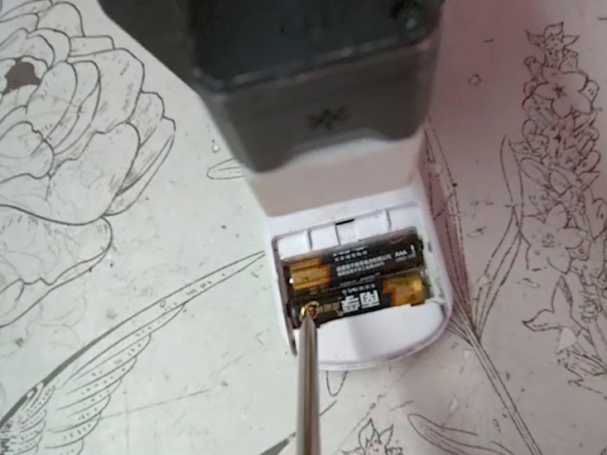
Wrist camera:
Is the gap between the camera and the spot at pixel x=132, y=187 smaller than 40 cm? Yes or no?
Yes

